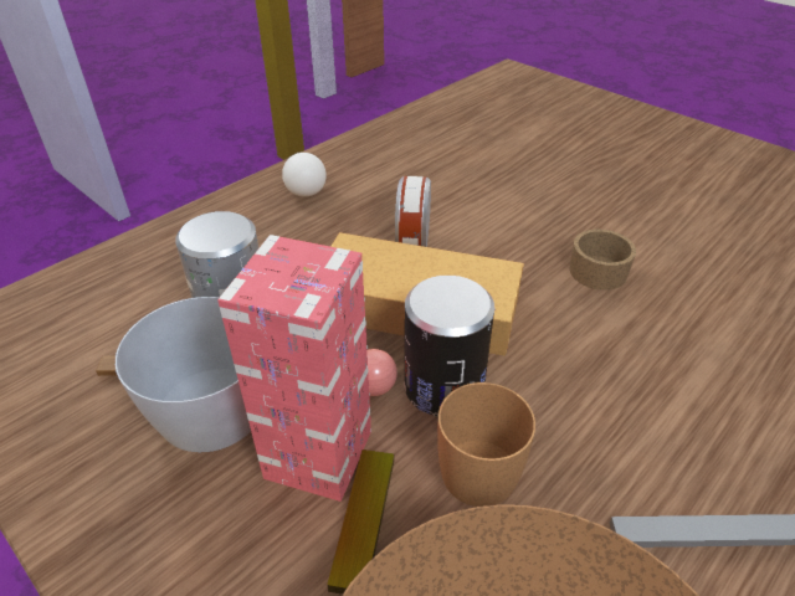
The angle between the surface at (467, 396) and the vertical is 1°.
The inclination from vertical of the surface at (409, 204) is 48°.
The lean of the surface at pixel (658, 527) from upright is 90°.
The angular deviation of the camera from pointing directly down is 49°.
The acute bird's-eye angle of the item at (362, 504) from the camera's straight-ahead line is 10°.
